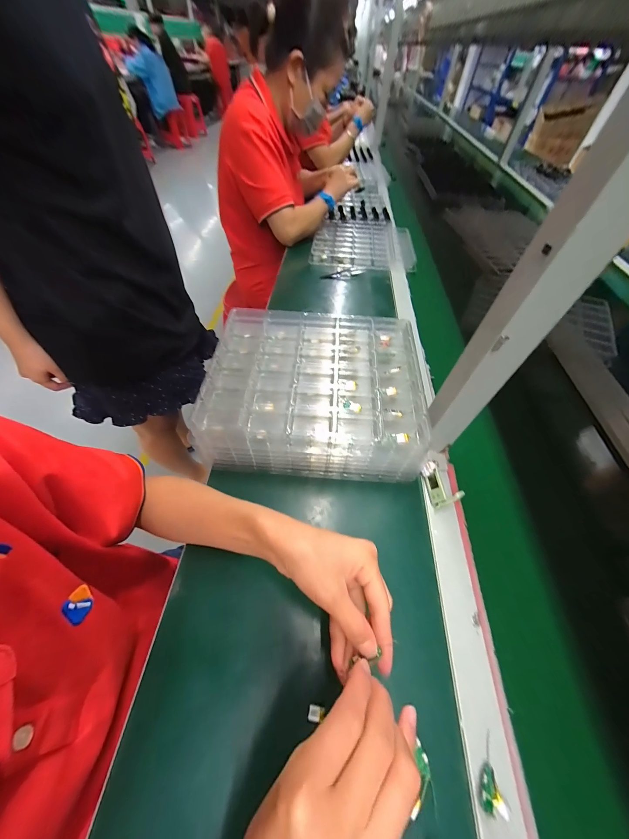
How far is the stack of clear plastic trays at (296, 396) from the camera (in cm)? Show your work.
Edges: (191, 417), (428, 416)
True span ≈ 36.6 cm
Apparent span = √((428 - 191)² + (417 - 416)²) = 237 px
Focal length ≈ 280 px
Depth = focal length · true span / apparent span = 280 · 36.6 / 237 = 43.2 cm
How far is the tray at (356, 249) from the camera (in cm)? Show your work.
Edges: (311, 245), (414, 249)
True span ≈ 31.1 cm
Apparent span = √((414 - 311)² + (249 - 245)²) = 103 px
Depth = focal length · true span / apparent span = 280 · 31.1 / 103 = 84.5 cm
